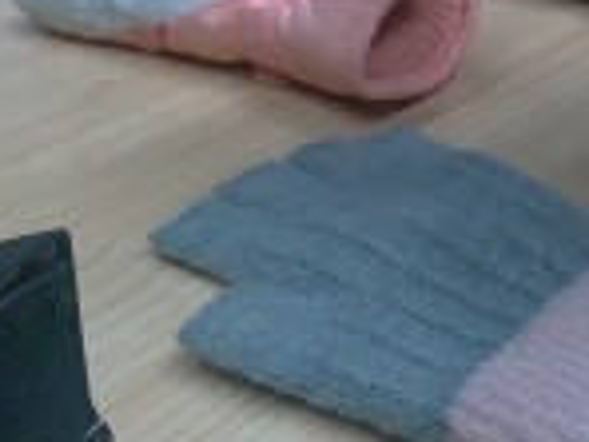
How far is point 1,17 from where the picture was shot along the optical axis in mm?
403

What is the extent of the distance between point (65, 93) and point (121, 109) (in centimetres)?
2.7

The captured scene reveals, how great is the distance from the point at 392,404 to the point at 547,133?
0.152 metres

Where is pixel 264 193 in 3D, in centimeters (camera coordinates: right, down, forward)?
(-0.7, -0.7, 24.0)

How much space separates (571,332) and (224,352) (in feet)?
0.240

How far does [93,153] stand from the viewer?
0.945 feet

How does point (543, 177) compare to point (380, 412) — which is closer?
point (380, 412)

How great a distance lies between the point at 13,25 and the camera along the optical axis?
39.2 cm

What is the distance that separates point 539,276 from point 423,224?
0.035m

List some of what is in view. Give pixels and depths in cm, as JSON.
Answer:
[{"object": "matching knit glove", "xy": [511, 320], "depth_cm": 18.3}]

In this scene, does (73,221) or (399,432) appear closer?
(399,432)

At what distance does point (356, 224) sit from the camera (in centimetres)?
21.9

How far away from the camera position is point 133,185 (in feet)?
0.886

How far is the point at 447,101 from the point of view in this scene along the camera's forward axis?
0.311m

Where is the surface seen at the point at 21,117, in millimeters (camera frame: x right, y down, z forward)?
(-92, -35, 314)

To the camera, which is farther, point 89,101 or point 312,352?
point 89,101

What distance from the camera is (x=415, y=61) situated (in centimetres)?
31.2

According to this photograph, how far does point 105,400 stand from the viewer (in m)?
0.190
